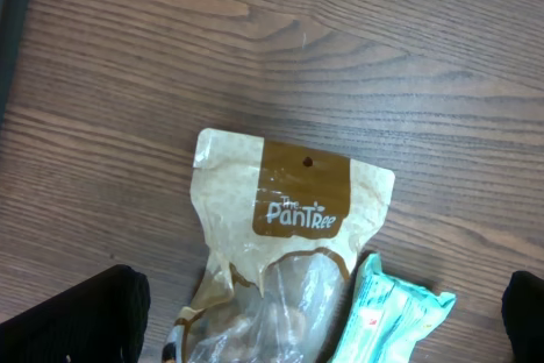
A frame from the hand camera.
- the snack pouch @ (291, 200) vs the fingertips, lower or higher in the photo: higher
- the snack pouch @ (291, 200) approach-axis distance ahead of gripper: 0.14 m
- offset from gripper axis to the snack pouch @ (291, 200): 0.02 m left; 0.07 m down
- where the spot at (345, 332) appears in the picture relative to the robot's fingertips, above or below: below
